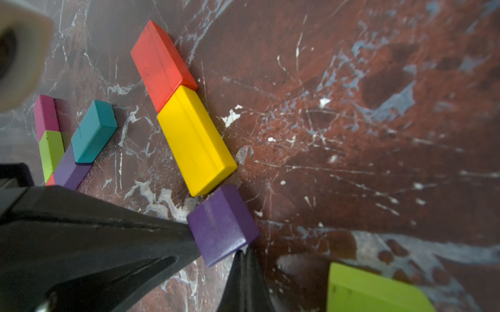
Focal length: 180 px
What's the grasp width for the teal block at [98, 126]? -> 0.032 meters.
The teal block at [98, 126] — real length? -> 0.065 meters.
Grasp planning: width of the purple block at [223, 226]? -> 0.033 meters.
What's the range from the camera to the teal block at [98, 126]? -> 0.158 meters.
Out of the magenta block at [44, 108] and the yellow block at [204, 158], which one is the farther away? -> The magenta block.
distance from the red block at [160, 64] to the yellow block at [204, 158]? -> 0.071 meters.
